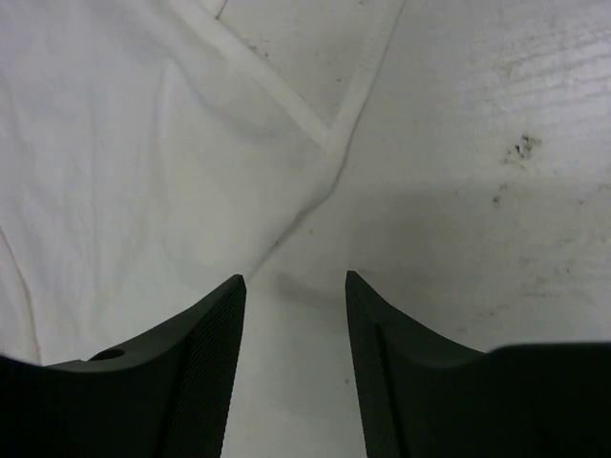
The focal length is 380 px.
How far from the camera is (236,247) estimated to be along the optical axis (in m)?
0.186

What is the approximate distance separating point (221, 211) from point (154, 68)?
84 mm

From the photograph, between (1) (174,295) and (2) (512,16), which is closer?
(2) (512,16)

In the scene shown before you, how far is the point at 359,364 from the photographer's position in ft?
0.370

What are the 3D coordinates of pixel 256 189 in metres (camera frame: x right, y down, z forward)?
(-0.024, -0.020, 0.174)

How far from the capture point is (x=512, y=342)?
0.130 m

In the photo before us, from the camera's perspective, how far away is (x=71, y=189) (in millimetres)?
252

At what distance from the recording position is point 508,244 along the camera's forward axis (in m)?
0.126

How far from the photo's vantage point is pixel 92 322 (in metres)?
0.266

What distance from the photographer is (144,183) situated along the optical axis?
0.699 ft

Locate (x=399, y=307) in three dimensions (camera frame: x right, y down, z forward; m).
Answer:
(0.037, 0.030, 0.149)

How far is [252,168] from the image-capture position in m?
0.174

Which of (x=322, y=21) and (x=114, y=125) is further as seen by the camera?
(x=114, y=125)

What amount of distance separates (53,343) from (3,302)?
3.32 inches

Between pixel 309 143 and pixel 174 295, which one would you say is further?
pixel 174 295

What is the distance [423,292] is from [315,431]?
0.092 m

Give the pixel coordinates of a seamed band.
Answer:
(272,91)

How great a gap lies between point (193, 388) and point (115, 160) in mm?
182
